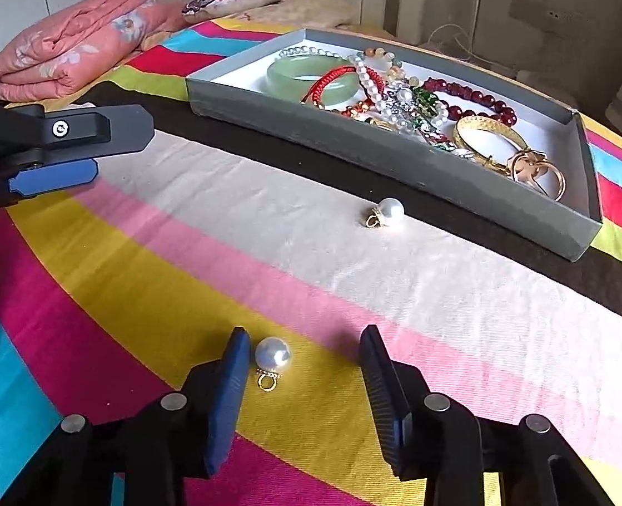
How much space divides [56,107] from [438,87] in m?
0.990

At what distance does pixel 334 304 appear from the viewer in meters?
0.142

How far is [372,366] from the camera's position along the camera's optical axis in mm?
101

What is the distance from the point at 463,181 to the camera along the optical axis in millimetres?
164

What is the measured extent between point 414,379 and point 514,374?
6.7 cm

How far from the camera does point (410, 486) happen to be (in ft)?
0.310

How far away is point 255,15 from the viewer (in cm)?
76.4

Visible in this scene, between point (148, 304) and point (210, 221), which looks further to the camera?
point (210, 221)

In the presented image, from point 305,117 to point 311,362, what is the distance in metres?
0.139

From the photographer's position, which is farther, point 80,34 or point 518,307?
point 80,34

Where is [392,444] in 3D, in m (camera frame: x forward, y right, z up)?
(0.070, 0.019, -0.045)

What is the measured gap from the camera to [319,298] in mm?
144

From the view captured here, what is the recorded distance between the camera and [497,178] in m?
0.150

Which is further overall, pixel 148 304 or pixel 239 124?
pixel 239 124

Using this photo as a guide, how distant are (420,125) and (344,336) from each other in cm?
15.4

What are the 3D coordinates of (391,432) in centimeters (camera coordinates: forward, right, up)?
(7.2, 1.9, -4.2)

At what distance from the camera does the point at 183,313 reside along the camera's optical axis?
0.138 metres

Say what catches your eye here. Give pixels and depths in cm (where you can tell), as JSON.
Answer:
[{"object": "folded pink quilt", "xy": [75, 43], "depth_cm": 69.7}, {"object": "green bangle", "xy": [311, 73]}, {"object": "gold bangle", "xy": [489, 134]}, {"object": "grey tray", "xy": [392, 152], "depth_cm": 17.8}]
